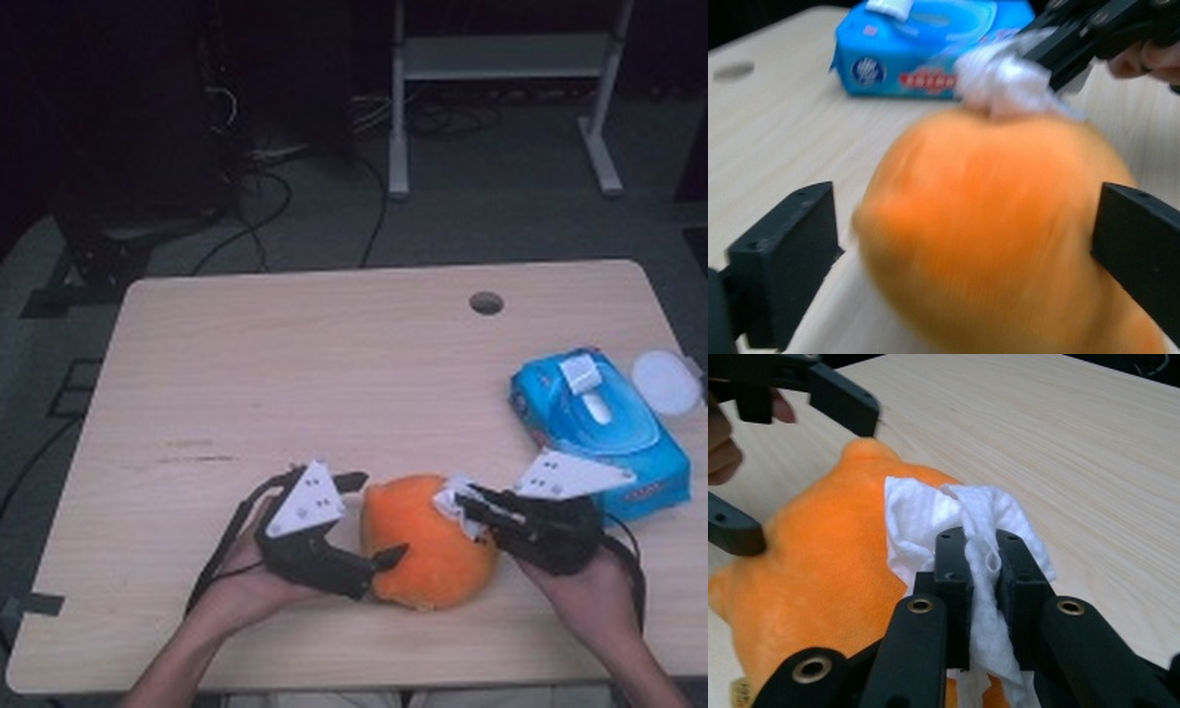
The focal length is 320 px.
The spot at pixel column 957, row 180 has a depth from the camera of 0.109 meters.
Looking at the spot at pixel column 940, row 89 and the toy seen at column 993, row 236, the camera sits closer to the toy seen at column 993, row 236.
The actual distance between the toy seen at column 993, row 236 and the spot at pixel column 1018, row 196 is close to 0.016 meters.
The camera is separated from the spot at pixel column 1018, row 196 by 0.106 meters.
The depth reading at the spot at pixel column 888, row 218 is 0.106 meters.
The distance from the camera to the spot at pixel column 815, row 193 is 0.088 meters.
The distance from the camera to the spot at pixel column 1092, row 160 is 0.107 meters.
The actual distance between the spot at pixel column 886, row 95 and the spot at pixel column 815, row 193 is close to 0.253 meters.
